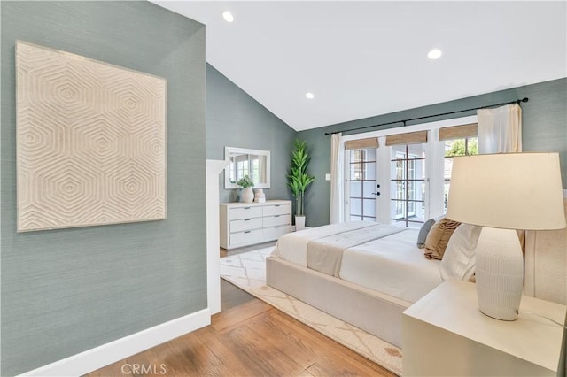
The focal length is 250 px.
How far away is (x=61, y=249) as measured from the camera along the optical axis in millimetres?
1466

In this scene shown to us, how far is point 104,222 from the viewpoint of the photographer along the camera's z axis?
5.16 ft

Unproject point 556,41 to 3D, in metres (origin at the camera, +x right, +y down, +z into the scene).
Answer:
(2.57, -1.39, 2.37)

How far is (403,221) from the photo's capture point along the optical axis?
167 inches

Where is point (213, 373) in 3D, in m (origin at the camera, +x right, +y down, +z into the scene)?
(-0.43, 1.13, 1.53)

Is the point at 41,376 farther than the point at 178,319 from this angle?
No

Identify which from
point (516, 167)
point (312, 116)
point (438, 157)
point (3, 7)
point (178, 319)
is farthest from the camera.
point (312, 116)

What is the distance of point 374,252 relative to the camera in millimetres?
2021

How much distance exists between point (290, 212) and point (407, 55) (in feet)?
10.7

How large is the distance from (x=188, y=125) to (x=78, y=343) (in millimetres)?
1579

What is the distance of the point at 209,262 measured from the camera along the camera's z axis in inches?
84.4

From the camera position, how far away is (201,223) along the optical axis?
2043 millimetres

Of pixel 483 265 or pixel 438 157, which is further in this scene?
pixel 438 157

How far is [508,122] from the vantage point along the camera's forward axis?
9.96 ft

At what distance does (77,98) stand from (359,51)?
2.81 m

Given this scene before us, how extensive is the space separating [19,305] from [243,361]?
1.29 m

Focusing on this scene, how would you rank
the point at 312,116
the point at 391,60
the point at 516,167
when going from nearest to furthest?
the point at 516,167 → the point at 391,60 → the point at 312,116

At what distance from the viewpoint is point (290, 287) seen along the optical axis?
252 cm

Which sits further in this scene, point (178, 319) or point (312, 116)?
point (312, 116)

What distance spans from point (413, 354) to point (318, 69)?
3.38m

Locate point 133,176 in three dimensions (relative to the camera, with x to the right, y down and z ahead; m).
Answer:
(-1.00, -0.08, 1.67)

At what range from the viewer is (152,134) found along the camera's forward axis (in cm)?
175

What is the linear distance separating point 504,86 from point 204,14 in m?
3.52
